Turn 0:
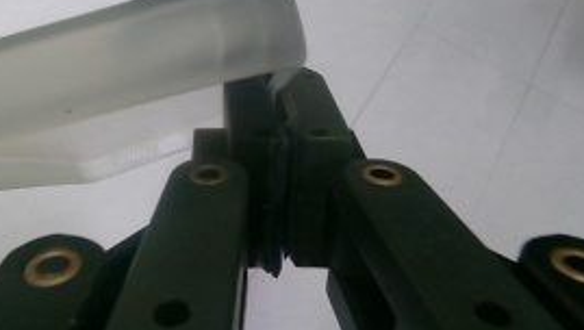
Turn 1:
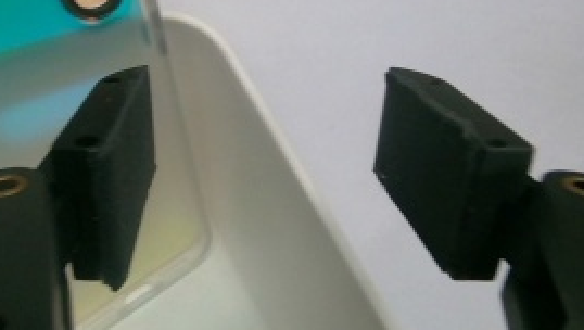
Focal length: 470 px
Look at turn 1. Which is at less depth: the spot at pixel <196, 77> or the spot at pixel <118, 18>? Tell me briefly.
The spot at pixel <118, 18>, it seems.
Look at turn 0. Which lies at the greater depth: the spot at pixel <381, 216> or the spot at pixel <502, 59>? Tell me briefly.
The spot at pixel <502, 59> is the farther one.
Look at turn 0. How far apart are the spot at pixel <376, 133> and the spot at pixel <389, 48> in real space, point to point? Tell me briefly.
I'd say 7.7 cm.
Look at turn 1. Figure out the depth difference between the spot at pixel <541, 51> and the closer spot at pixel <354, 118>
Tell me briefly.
That's about 6.3 cm.
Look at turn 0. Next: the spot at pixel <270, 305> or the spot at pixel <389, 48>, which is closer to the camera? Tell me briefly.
That's the spot at pixel <270, 305>.
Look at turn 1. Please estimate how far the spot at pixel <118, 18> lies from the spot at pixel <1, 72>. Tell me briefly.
It comes to 3.3 cm.
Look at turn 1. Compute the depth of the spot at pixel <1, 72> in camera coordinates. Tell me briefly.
I'd say 11.1 cm.
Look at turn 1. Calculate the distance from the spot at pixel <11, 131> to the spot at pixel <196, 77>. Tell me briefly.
5.5 cm
